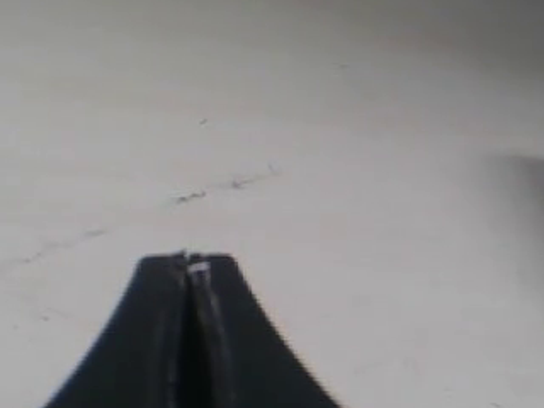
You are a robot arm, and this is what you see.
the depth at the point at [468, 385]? 33.5 cm
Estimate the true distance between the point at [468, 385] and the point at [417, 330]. 2.7 cm
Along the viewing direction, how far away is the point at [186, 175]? 39.2 cm
